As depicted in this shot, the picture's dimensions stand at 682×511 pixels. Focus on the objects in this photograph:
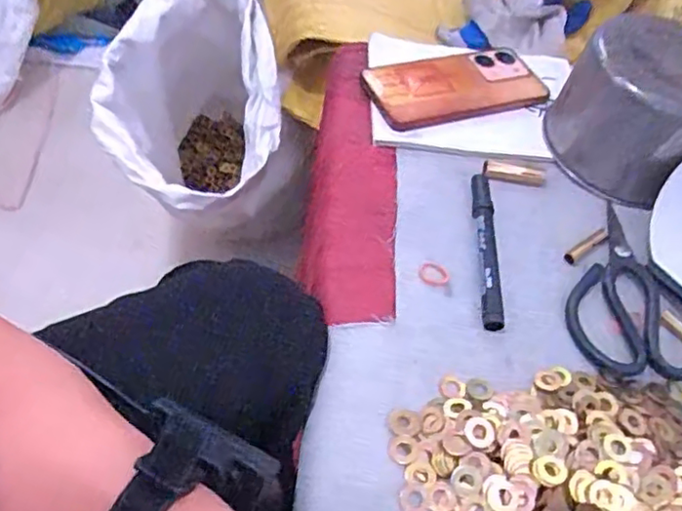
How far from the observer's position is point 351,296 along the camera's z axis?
1.332 ft

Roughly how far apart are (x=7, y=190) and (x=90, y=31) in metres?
0.348

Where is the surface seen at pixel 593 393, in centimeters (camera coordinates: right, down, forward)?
(15.2, 8.3, 36.9)

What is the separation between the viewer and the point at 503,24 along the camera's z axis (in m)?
0.732

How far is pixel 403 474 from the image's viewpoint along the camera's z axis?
34.1 centimetres

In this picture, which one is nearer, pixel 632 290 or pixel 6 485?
pixel 6 485

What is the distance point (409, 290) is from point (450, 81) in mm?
208

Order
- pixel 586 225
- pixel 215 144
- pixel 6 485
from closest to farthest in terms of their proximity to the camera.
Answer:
1. pixel 6 485
2. pixel 586 225
3. pixel 215 144

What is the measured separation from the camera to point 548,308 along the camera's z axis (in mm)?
424

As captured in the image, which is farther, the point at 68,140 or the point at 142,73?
the point at 68,140

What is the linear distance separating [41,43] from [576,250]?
42.04 inches

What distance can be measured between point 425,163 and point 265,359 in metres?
0.214

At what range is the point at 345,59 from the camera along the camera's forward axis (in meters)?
0.563

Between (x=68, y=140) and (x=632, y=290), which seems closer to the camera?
(x=632, y=290)

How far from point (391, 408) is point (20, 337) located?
201 millimetres

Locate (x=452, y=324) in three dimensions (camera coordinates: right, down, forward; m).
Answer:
(0.073, 0.045, 0.402)

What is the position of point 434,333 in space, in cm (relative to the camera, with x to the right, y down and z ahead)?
(6.0, 5.0, 39.6)

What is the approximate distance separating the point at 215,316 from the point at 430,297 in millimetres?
141

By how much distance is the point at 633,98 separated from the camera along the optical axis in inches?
17.15

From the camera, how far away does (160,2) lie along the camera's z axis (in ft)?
2.239

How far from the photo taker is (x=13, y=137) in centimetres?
104.0

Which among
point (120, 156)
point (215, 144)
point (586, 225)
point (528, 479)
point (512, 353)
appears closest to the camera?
point (528, 479)

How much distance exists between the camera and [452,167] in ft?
1.615
